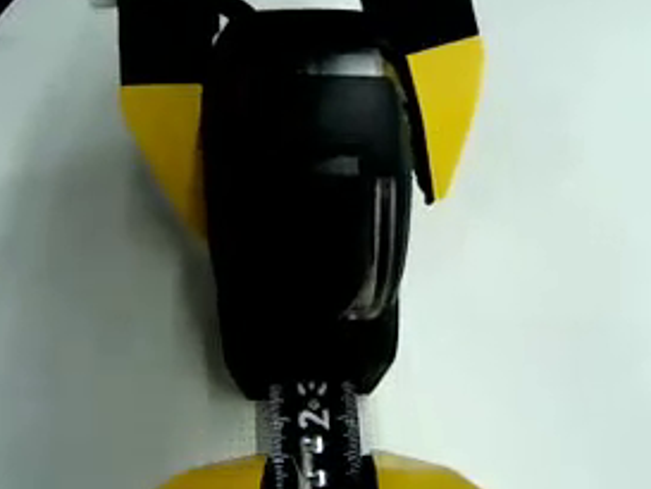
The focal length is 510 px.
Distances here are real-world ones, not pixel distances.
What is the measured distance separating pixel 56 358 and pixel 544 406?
15.3cm

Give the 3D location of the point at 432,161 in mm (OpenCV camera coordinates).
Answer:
(29, -22, 131)

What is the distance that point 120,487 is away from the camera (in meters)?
0.121

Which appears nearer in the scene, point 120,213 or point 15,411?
point 15,411

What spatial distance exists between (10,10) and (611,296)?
0.412 meters

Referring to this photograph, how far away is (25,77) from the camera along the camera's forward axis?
236 millimetres

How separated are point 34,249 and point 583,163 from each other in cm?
22.9

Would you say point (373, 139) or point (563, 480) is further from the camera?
point (563, 480)

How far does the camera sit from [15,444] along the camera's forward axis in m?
0.124

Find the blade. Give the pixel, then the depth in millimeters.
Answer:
(308, 444), 118 millimeters

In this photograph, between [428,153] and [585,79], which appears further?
[585,79]

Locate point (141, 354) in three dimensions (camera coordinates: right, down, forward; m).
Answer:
(-0.056, 0.034, 0.146)

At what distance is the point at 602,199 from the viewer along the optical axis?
0.622 feet

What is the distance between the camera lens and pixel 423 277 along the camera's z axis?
0.165 meters

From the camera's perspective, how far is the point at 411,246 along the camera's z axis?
173mm

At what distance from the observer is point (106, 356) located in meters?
0.145

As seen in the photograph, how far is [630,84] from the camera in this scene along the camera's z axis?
245 millimetres

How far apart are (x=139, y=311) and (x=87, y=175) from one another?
0.237ft
